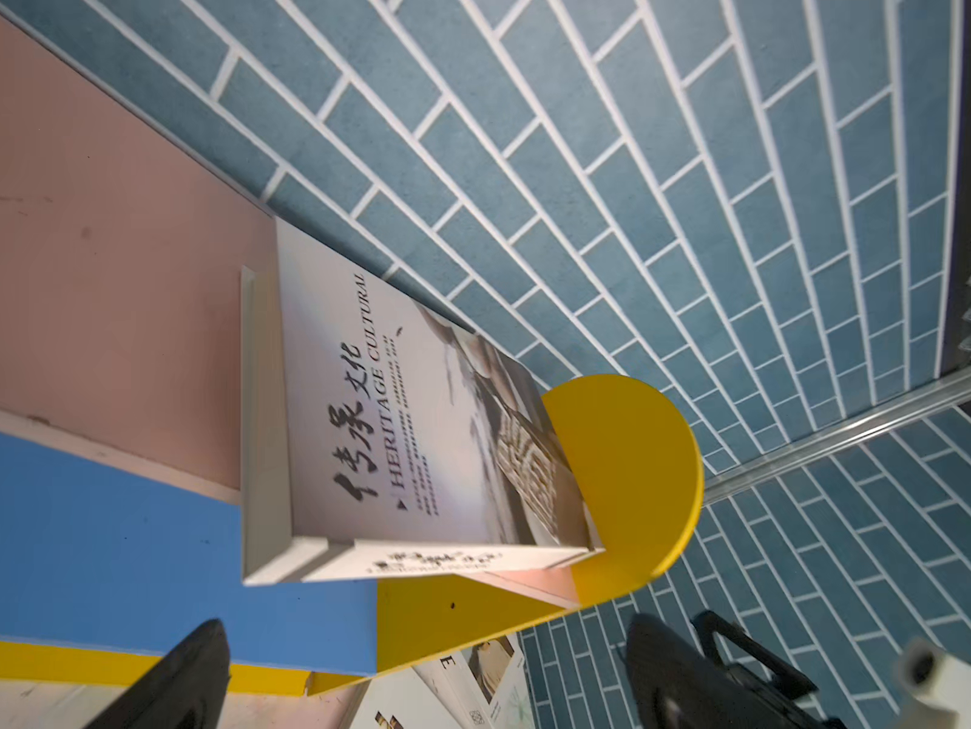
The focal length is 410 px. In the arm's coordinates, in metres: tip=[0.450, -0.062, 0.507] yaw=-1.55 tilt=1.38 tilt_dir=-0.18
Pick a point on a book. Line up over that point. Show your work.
Book: at (403, 464)
Spot straight below the gripper: (232, 715)
Offset right in the picture ~ 0.034 m
Offset up in the picture ~ 0.092 m
Picture right, in the arm's axes = (cos(yaw), sin(yaw)) = (cos(-1.55), sin(-1.55)) = (0.021, -1.000)
Picture up, in the arm's axes = (-sin(yaw), cos(yaw)) = (1.000, 0.021)
Move = offset right * picture right + offset up * picture up = 0.034 * (0.021, -1.000) + 0.092 * (1.000, 0.021) = (0.093, -0.032) m
Goal = tip + move = (0.450, -0.062) + (0.093, -0.032) = (0.543, -0.094) m
Distance to move = sqrt(0.093**2 + (-0.032)**2) = 0.098 m
Lined up before moving (within 0.02 m)? 0.098 >= 0.02, so no
